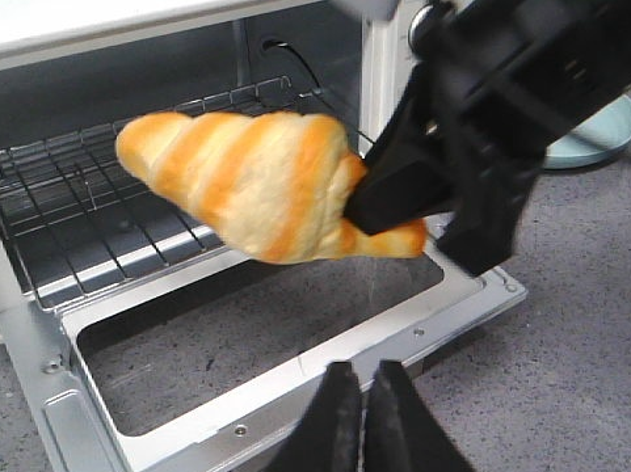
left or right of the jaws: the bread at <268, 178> left
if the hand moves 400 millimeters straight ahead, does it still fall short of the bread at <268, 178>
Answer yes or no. no
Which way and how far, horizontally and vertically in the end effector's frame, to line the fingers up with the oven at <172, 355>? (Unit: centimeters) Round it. left 12 centimeters, down 15 centimeters
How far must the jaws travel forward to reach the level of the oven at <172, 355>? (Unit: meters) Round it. 0.26 meters
